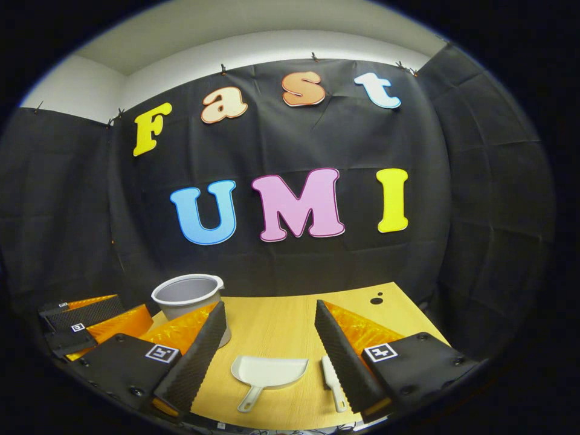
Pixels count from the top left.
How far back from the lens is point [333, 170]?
19.5 inches

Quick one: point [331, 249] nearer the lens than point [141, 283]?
yes

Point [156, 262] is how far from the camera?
23.8 inches

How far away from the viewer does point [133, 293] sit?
25.3 inches

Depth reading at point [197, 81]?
18.9 inches

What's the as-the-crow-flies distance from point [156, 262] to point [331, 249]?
25.5 inches

